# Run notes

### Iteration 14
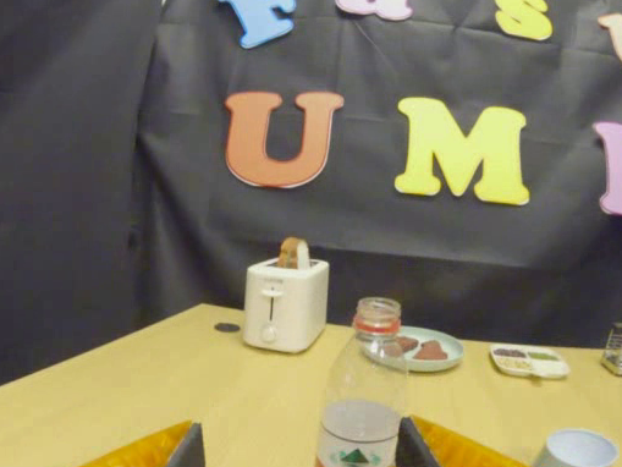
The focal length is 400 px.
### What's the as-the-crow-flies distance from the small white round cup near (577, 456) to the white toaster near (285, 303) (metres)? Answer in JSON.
{"value_m": 0.505}

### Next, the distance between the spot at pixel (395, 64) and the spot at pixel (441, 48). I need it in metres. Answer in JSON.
{"value_m": 0.155}

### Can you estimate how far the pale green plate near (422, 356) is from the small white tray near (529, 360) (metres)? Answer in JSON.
{"value_m": 0.217}

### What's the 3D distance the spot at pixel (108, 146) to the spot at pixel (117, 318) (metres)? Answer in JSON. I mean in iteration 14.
{"value_m": 0.509}

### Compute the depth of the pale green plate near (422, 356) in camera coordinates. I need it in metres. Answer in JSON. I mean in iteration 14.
{"value_m": 0.626}


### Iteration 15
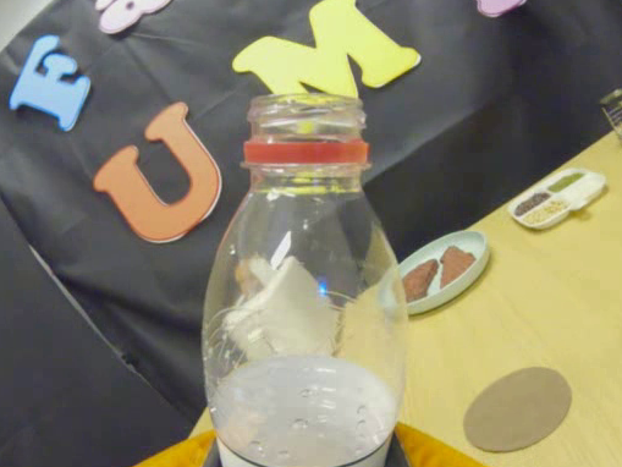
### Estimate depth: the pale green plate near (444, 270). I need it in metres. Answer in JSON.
{"value_m": 0.574}

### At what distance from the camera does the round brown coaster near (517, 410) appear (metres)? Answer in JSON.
{"value_m": 0.280}

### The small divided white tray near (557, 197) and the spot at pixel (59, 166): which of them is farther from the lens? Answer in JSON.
{"value": "spot at pixel (59, 166)"}


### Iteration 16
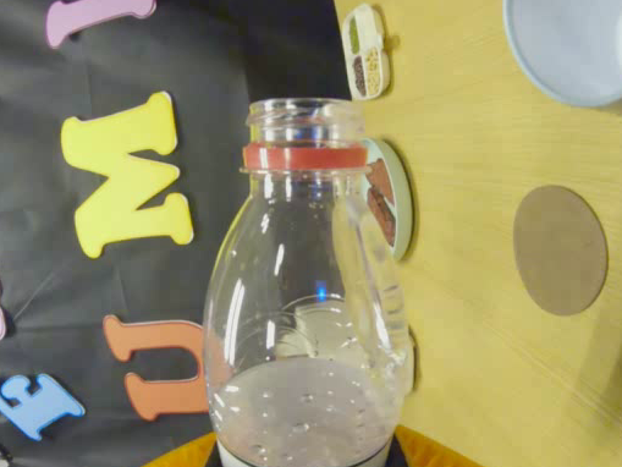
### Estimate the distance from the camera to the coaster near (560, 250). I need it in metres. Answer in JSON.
{"value_m": 0.280}

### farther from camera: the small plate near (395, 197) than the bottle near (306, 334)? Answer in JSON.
{"value": true}

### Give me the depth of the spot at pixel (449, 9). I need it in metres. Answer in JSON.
{"value_m": 0.334}

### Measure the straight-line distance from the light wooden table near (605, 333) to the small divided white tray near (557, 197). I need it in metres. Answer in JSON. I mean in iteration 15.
{"value_m": 0.351}

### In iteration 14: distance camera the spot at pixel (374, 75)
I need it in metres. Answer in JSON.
{"value_m": 0.965}

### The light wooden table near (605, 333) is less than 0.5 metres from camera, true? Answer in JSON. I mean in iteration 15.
{"value": true}

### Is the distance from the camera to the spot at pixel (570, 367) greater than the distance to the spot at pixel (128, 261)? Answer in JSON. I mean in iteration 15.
{"value": false}

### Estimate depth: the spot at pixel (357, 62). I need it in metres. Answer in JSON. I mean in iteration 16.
{"value_m": 0.577}

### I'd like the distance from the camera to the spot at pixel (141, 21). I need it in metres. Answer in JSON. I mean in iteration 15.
{"value_m": 0.836}

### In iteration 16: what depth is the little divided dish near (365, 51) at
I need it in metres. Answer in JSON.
{"value_m": 0.534}

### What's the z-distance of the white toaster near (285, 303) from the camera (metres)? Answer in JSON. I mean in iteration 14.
{"value_m": 0.644}

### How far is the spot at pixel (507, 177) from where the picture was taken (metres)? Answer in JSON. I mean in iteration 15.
{"value_m": 0.764}

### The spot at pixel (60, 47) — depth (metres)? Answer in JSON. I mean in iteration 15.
{"value_m": 0.871}

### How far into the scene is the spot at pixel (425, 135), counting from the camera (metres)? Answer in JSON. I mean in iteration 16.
{"value_m": 0.458}

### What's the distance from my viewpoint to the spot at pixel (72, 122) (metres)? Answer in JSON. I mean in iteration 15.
{"value_m": 0.858}

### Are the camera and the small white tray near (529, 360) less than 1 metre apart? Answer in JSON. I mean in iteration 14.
{"value": true}

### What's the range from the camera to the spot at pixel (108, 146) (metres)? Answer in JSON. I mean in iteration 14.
{"value_m": 0.905}

